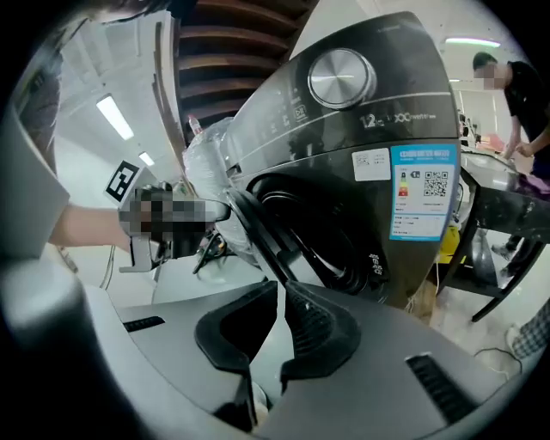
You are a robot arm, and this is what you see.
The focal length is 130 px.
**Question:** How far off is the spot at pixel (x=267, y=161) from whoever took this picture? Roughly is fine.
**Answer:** 23 cm.

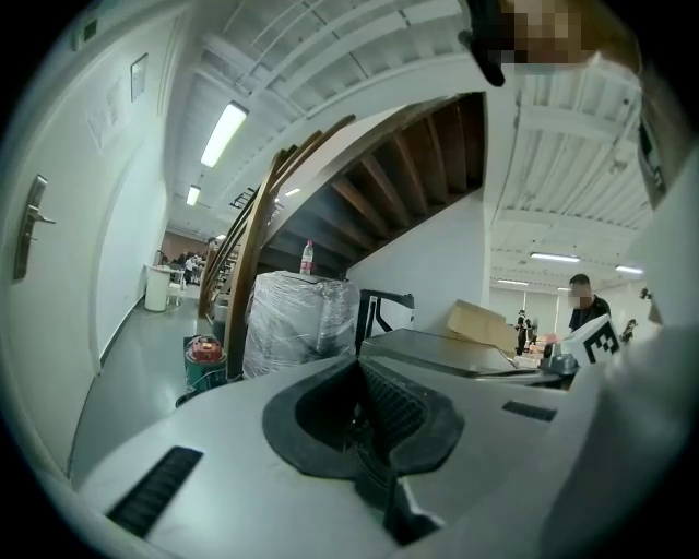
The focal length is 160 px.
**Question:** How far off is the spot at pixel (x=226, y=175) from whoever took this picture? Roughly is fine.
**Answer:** 206 cm.

